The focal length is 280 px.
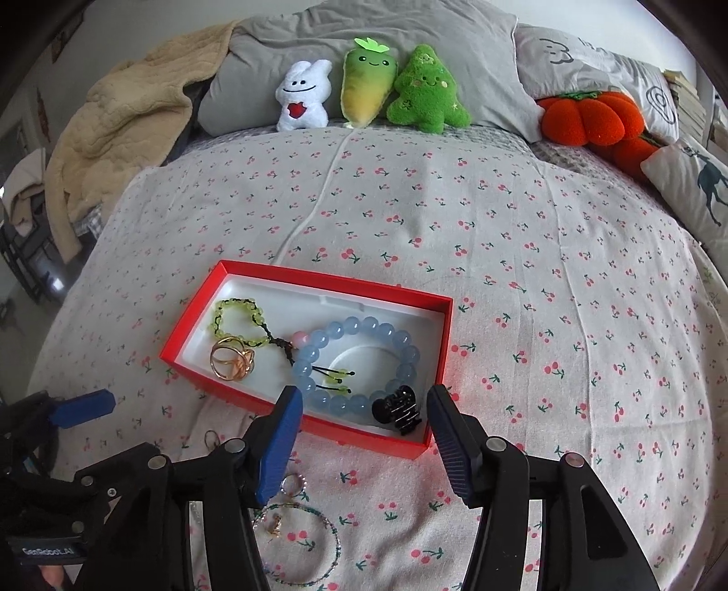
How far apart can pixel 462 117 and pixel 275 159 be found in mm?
371

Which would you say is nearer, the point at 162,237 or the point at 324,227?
the point at 324,227

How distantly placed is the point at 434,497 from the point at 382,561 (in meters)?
0.053

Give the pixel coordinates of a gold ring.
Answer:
(232, 362)

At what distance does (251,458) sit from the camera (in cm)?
7.0

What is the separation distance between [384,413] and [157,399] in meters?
0.194

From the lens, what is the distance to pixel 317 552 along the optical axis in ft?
0.419

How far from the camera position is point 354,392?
160 millimetres

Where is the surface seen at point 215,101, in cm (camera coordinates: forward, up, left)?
(49.6, 58.5, 40.0)

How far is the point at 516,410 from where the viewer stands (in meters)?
0.171

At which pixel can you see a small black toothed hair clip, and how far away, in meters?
[397, 409], 0.134 meters

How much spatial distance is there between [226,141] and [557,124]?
826 millimetres

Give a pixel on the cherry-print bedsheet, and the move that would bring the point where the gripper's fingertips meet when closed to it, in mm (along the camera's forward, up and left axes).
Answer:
[523,227], offset (148, 144, -183)

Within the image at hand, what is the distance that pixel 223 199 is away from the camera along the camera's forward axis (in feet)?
1.133

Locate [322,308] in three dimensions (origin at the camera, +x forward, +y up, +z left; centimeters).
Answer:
(19.2, 0.8, 2.9)

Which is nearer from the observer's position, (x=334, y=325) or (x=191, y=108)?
(x=334, y=325)

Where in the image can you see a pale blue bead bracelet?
(360, 364)

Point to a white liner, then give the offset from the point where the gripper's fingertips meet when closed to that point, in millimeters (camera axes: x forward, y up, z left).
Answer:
[426,326], offset (45, 33, -37)

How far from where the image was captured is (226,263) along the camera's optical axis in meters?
0.200

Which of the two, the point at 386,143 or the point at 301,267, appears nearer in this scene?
the point at 301,267

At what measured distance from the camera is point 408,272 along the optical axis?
23.6cm

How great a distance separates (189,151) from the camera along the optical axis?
0.605 meters
